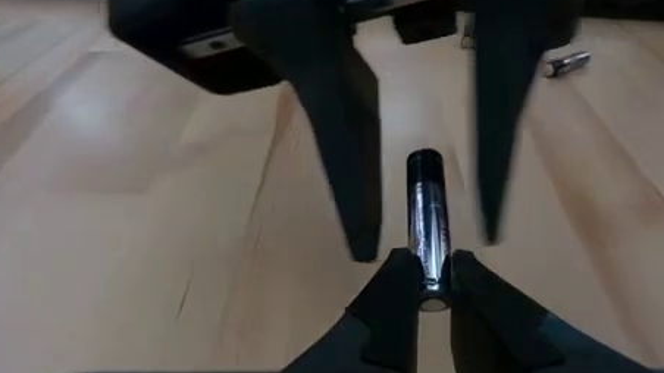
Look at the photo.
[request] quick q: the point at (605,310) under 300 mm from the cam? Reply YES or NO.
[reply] YES
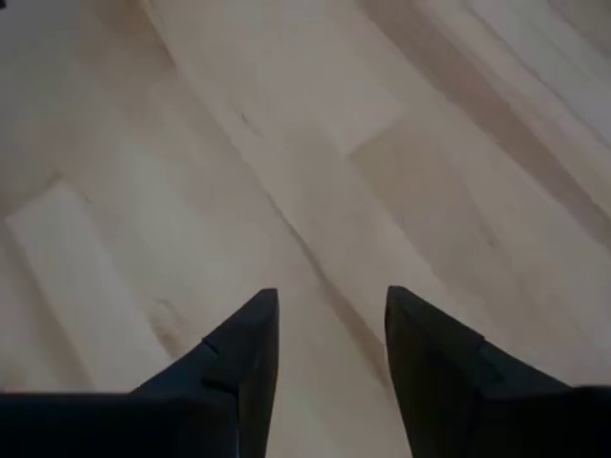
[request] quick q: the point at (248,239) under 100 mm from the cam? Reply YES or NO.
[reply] NO
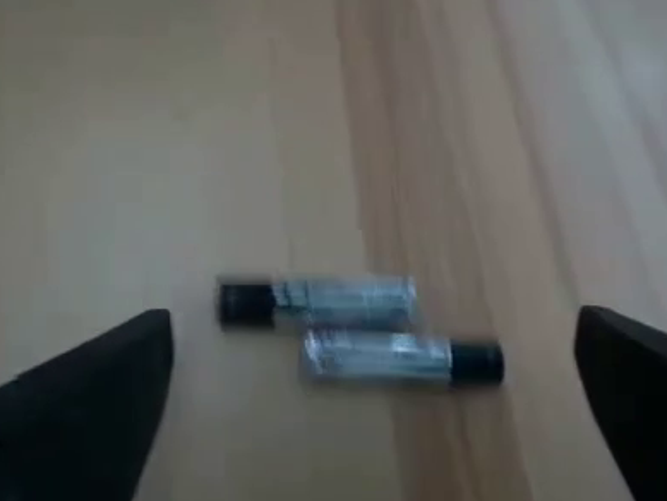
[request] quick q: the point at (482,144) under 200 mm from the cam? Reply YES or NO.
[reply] YES
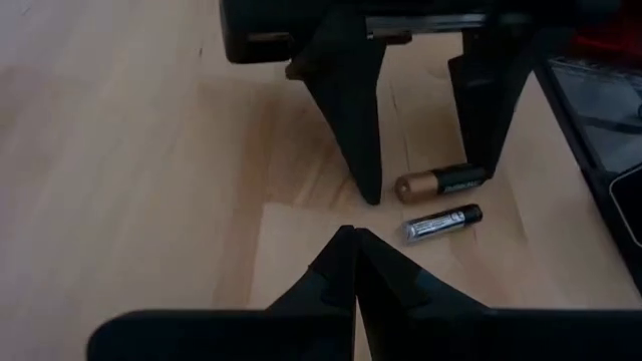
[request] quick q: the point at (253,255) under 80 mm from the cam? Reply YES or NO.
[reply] NO
